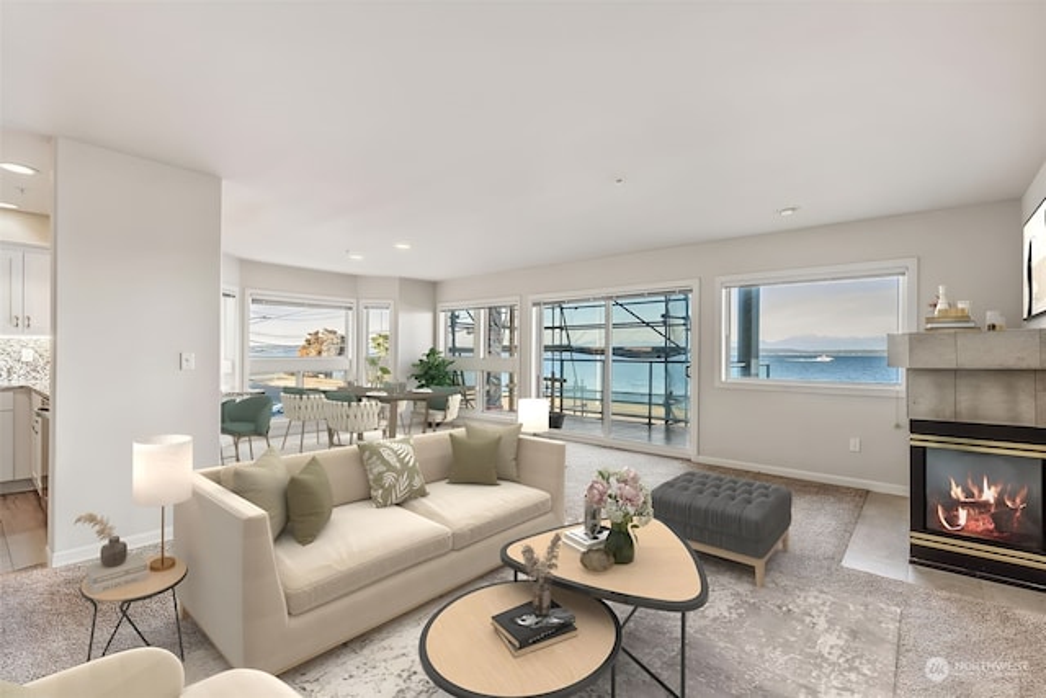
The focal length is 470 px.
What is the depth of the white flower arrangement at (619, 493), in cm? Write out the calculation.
Edges: (584, 496), (651, 496)
Real span ≈ 28.7 cm
Span in the image = 651 − 584 = 67 px
Depth = focal length × real span / span in the image = 470 × 28.7 / 67 = 201.3 cm
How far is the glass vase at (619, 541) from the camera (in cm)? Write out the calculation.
Edges: (619, 522), (619, 564)
Real span ≈ 18.2 cm
Span in the image = 564 − 522 = 42 px
Depth = focal length × real span / span in the image = 470 × 18.2 / 42 = 203.7 cm
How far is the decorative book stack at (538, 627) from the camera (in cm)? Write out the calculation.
Edges: (500, 638), (570, 611)
Real span ≈ 26.0 cm
Span in the image = √((570 − 500)² + (638 − 611)²) = 75 px
Depth = focal length × real span / span in the image = 470 × 26.0 / 75 = 162.9 cm
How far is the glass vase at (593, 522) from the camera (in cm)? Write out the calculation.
Edges: (592, 502), (592, 539)
Real span ≈ 16.8 cm
Span in the image = 539 − 502 = 37 px
Depth = focal length × real span / span in the image = 470 × 16.8 / 37 = 213.4 cm
